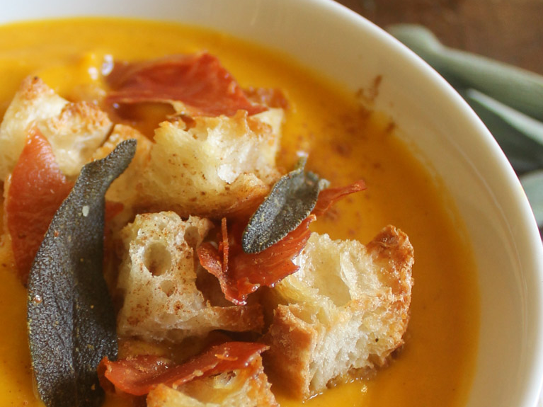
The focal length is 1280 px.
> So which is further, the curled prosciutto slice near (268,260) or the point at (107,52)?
The point at (107,52).
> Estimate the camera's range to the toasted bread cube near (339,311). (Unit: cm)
20.5 cm.
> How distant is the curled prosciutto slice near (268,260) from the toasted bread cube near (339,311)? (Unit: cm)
1.5 cm.
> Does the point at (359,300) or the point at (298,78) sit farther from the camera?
The point at (298,78).
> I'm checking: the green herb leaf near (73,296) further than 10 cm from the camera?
Yes.
